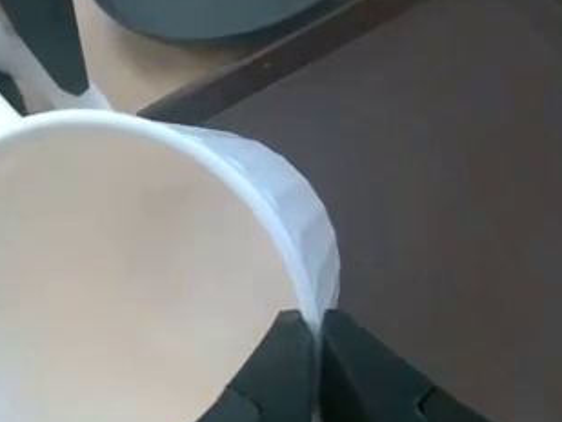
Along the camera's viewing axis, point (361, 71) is 16 inches out.
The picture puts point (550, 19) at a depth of 16 inches.
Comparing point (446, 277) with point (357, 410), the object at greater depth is point (446, 277).
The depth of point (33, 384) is 5 inches.
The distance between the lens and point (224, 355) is 6 inches.
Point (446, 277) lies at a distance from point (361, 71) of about 6 inches.
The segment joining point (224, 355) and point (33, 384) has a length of 2 inches.
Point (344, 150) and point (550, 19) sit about 6 inches from each other.
